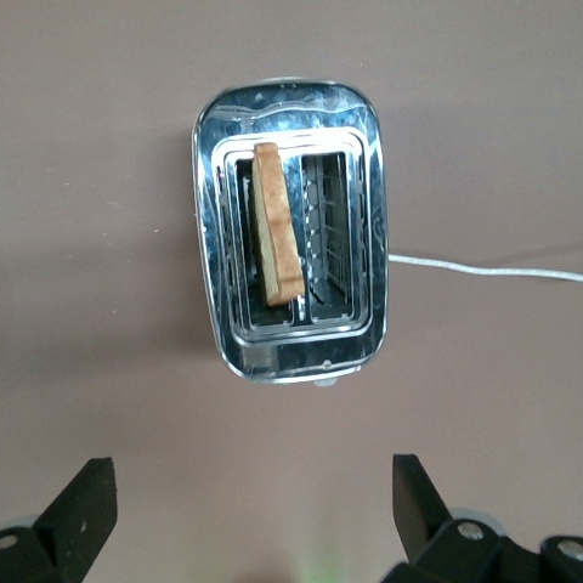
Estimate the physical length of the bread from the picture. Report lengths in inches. 4.7 in
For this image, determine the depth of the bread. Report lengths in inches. 13.1 in
